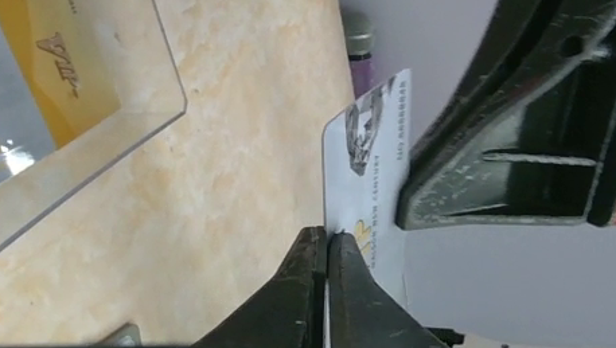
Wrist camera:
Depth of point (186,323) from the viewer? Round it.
42 cm

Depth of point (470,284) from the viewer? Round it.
87 cm

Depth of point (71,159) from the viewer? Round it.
32 cm

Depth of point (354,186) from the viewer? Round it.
15 cm

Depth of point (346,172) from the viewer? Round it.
15 cm

